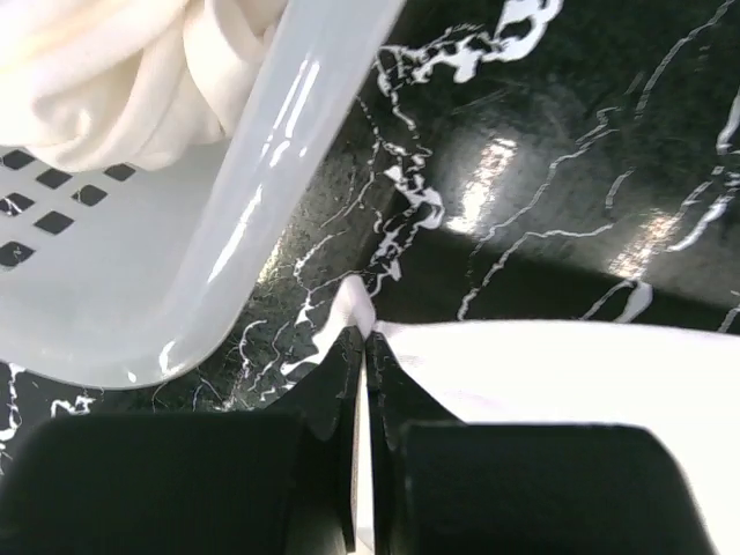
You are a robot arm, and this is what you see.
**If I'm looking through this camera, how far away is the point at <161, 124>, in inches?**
4.4

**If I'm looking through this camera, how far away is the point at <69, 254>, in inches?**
4.4

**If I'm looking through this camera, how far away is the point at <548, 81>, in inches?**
6.1

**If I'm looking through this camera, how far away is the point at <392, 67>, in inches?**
6.2

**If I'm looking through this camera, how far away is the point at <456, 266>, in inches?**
7.6

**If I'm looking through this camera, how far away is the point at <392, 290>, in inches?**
8.0

